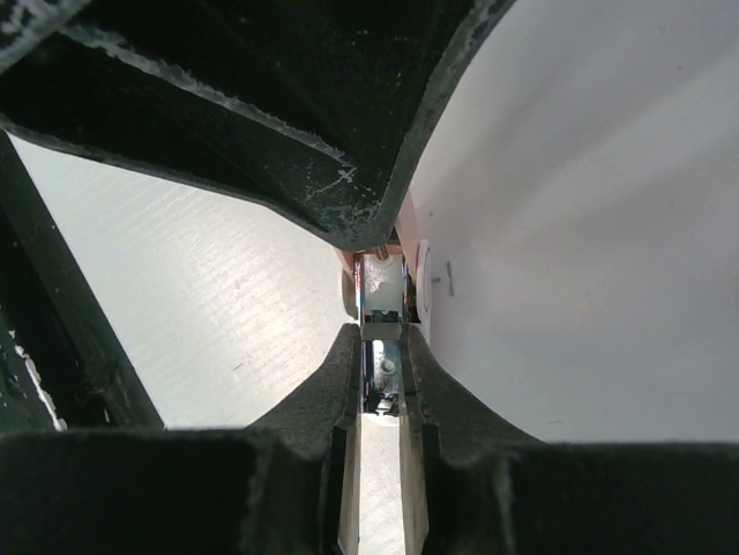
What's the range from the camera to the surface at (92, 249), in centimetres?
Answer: 21.1 centimetres.
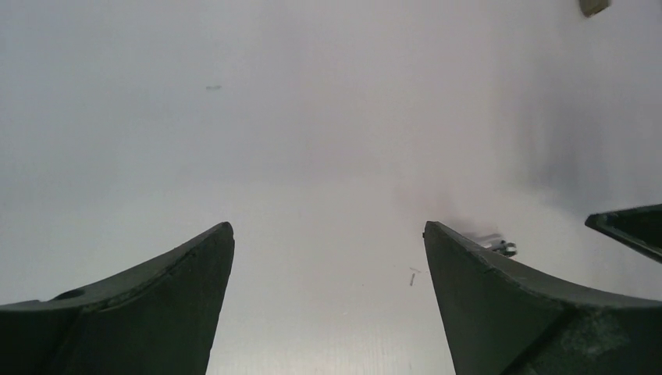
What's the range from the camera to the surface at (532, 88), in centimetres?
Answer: 43.6 centimetres.
